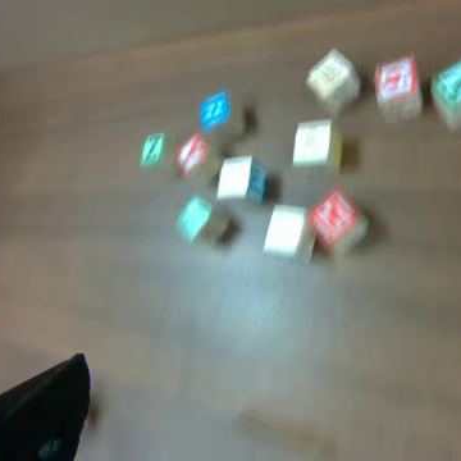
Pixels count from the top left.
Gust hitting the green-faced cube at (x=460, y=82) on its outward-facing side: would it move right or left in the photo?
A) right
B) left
B) left
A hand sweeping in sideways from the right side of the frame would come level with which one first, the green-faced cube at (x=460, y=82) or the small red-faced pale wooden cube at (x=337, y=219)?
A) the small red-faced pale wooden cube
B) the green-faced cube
B) the green-faced cube
